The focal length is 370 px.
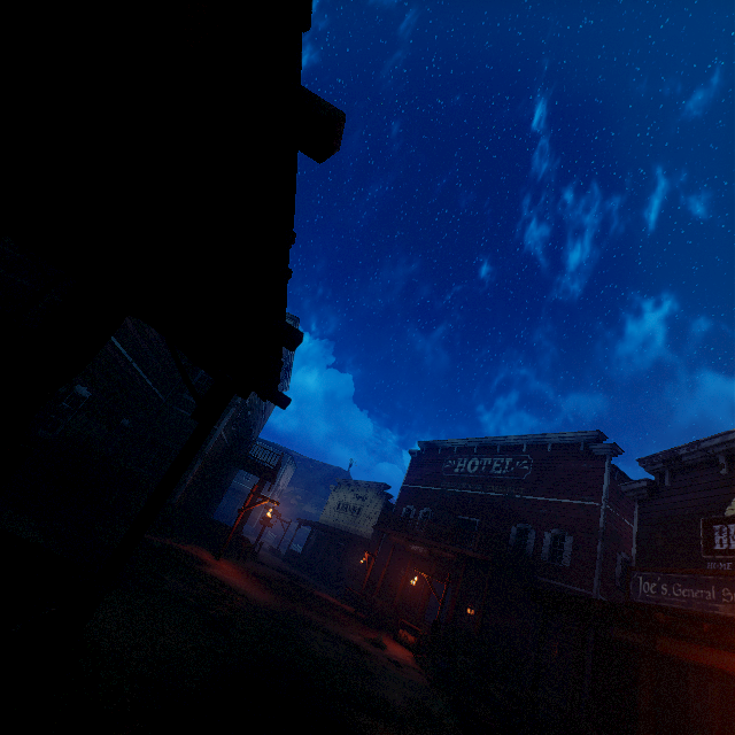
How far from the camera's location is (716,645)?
6727 mm

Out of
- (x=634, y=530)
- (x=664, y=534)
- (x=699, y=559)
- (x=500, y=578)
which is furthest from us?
(x=500, y=578)

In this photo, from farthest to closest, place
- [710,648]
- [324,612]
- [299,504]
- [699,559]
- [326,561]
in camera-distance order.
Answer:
[299,504] > [326,561] > [324,612] > [699,559] > [710,648]

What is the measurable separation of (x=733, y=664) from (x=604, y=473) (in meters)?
13.4

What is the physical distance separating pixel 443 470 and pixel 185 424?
727 inches

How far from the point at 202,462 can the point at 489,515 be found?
16769 mm

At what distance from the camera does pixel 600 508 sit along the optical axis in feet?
58.5

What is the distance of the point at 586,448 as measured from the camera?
20078 mm

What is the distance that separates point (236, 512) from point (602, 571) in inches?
1698

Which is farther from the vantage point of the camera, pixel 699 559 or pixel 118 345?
pixel 118 345

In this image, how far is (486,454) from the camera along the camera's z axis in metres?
25.5

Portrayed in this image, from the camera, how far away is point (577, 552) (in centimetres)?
1748

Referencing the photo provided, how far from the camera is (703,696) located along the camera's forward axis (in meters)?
19.0

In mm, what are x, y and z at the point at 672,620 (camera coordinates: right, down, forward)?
(6333, 5259, 7633)

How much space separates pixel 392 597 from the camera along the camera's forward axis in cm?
2316

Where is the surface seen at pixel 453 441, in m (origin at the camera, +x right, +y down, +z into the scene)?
(6.64, 5.74, 28.50)

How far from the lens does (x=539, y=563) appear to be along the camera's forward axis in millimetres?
18578

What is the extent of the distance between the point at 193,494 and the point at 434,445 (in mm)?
18387

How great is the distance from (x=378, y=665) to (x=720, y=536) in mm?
9870

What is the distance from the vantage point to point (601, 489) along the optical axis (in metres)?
18.3

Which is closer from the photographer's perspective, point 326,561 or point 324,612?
point 324,612

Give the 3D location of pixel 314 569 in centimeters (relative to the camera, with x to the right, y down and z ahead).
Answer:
(-441, 1665, 3036)
